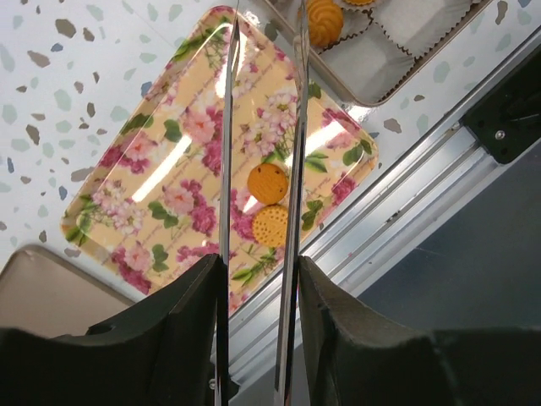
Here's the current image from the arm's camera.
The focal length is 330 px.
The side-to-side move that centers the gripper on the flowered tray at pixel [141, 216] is 138 millimetres to the left.
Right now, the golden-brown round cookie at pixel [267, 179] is 198 millimetres from the gripper tips.
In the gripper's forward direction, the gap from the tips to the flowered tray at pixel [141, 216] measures 152 millimetres.
